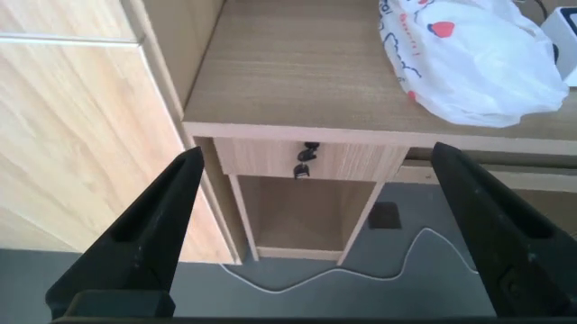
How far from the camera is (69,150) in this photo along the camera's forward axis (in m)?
0.477

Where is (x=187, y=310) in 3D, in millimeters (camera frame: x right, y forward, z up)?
(-317, 950, -450)

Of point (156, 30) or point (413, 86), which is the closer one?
point (156, 30)

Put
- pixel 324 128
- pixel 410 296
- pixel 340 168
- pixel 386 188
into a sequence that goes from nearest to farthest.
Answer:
pixel 324 128 → pixel 340 168 → pixel 410 296 → pixel 386 188

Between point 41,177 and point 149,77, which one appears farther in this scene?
point 41,177

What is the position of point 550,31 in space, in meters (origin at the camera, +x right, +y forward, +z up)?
(0.409, 0.471, 0.216)

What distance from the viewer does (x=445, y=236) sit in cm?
109.1

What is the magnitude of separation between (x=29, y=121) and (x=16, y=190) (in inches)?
10.67

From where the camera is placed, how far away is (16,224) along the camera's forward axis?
2.484 ft

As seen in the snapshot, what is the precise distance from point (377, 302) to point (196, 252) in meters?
0.590

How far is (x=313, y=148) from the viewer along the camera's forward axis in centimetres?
44.3

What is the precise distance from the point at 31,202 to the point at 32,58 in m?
0.446

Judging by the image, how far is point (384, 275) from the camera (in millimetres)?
1016

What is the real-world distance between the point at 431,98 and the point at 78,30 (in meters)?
0.415

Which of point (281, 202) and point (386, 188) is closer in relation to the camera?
point (281, 202)

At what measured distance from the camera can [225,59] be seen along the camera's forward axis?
1.582ft

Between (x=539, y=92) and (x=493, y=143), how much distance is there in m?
0.080

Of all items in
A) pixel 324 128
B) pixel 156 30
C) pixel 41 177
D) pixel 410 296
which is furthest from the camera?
pixel 410 296

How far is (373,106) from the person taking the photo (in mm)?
428

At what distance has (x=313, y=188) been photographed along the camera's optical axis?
1036mm

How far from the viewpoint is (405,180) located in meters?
0.525

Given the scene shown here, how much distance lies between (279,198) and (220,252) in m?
0.267

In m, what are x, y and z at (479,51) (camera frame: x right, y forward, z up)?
(0.219, 0.344, 0.135)
